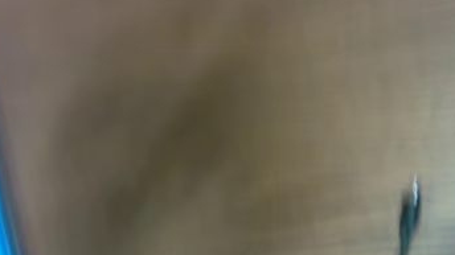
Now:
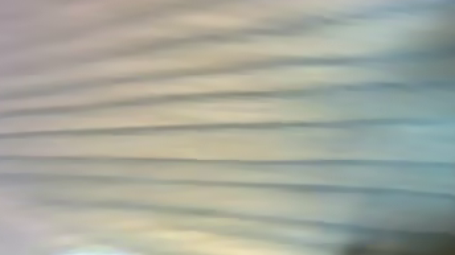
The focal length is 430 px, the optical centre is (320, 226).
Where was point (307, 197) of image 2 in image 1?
out of view
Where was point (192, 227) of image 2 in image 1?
out of view
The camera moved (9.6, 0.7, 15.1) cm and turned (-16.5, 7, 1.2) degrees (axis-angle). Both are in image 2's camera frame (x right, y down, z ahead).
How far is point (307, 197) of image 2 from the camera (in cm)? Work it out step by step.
In image 1: out of view, so can't triangulate
Depth by eye ≈ 10.3 cm
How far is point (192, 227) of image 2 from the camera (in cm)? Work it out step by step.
In image 1: out of view, so can't triangulate
Depth by eye ≈ 12.0 cm
